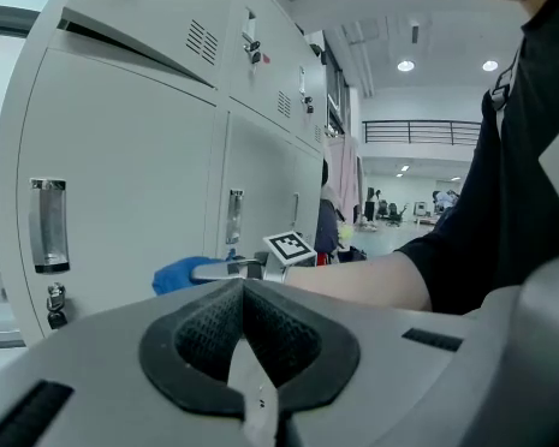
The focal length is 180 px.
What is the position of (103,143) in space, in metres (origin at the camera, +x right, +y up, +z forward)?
(-0.196, 0.085, 0.132)

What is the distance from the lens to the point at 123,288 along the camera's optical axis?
18.8 cm

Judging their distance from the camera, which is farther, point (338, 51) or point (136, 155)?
point (338, 51)

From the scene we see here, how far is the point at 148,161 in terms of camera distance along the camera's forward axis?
0.610ft

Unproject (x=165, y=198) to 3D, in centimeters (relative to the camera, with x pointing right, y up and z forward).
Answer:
(-15.9, 3.1, 22.0)

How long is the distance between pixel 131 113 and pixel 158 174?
0.089 meters

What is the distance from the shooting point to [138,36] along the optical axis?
0.340 ft

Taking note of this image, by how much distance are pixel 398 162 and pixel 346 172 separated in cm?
494.0

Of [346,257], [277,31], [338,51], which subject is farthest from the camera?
[338,51]

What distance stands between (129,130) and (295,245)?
28.9 centimetres

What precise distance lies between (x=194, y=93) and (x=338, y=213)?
1.261m

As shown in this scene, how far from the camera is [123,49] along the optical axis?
10.6 centimetres

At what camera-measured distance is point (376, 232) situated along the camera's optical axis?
16.083ft

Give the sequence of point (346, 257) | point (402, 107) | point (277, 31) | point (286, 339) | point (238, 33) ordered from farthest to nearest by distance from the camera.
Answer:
point (402, 107), point (346, 257), point (277, 31), point (238, 33), point (286, 339)

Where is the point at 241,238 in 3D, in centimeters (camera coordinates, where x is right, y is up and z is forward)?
(-8.1, -3.3, 38.4)

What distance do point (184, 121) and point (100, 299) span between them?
0.280 m

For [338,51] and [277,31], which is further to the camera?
[338,51]

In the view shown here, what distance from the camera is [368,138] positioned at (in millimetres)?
4900

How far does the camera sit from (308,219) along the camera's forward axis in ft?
2.369

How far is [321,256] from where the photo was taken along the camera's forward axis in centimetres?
132.1

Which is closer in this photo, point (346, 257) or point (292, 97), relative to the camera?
point (292, 97)

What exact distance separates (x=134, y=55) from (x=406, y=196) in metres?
6.791

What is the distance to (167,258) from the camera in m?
0.242
